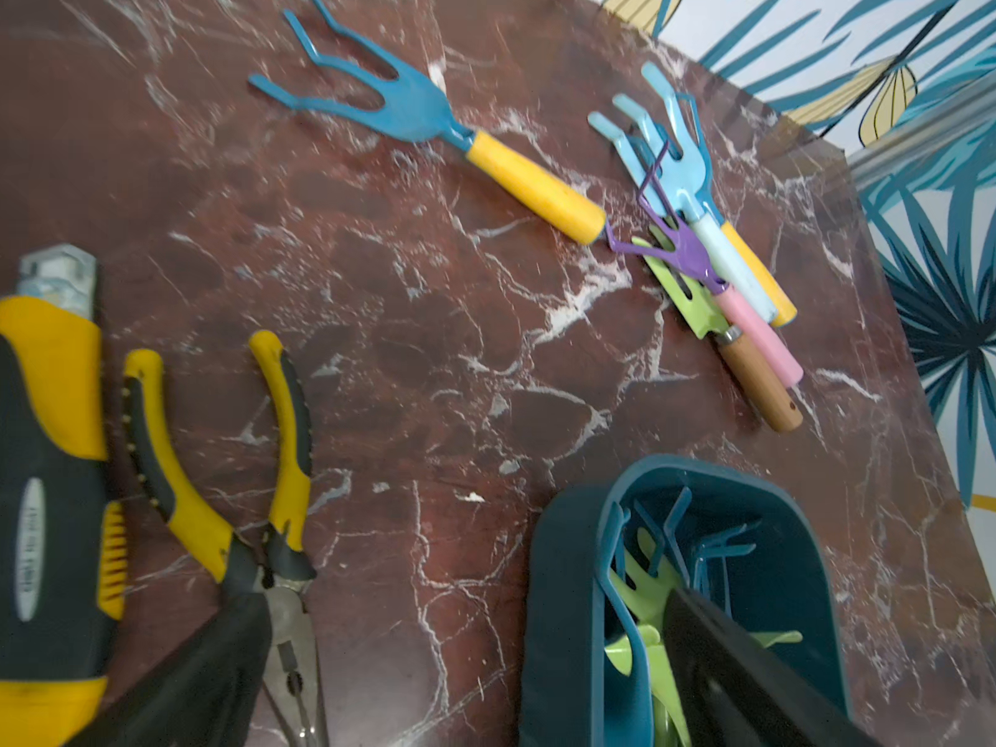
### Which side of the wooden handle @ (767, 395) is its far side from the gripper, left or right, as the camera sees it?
Right

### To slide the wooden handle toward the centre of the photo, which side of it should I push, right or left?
Right

